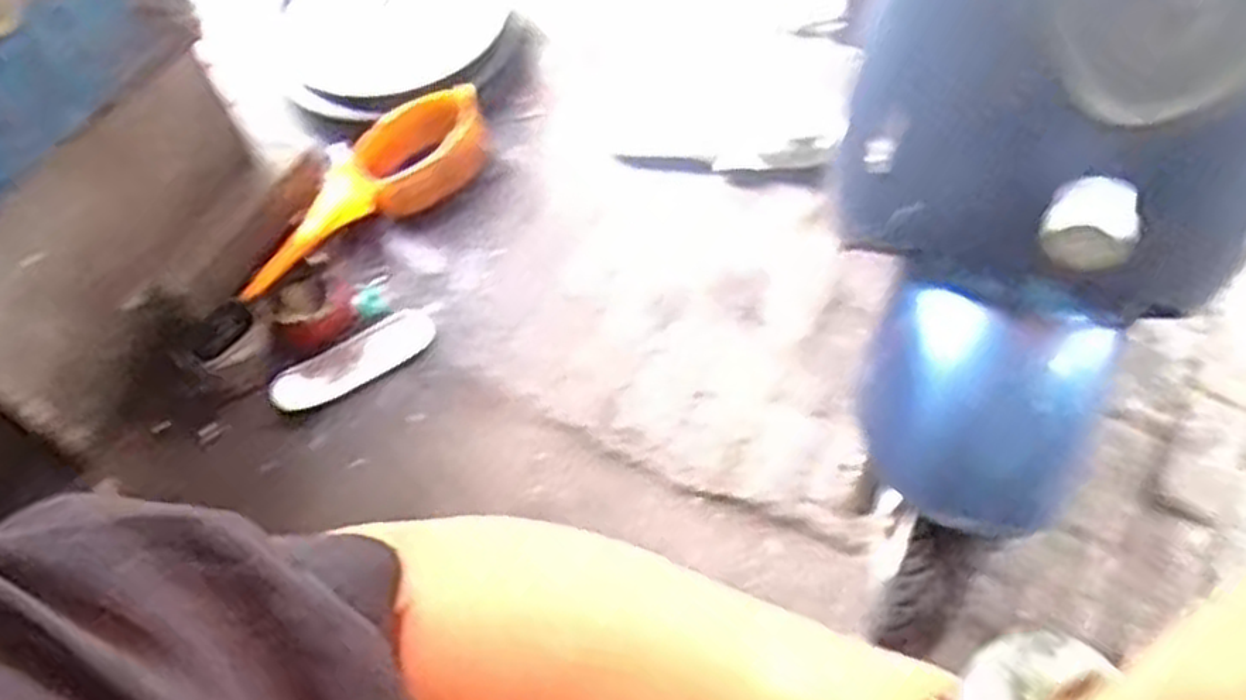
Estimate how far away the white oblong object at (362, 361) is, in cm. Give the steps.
Opposite edges: (272, 405), (434, 320)
Real size ≈ 27.4 cm
Size in pixels = √((434 - 272)² + (405 - 320)²) = 183 px
Focal length ≈ 1000 px
Depth = focal length × real size / size in pixels = 1000 × 27.4 / 183 = 149.7 cm
